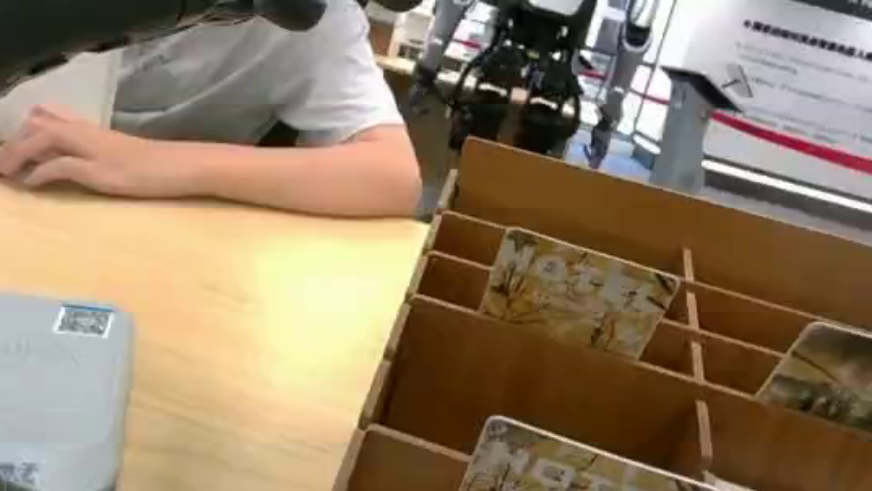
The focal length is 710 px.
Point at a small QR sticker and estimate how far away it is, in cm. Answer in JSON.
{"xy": [83, 319], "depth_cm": 29.1}
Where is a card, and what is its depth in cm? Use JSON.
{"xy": [853, 376], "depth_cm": 19.2}
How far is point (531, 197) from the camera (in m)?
0.266
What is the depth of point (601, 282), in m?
0.199
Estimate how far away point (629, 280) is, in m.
0.196
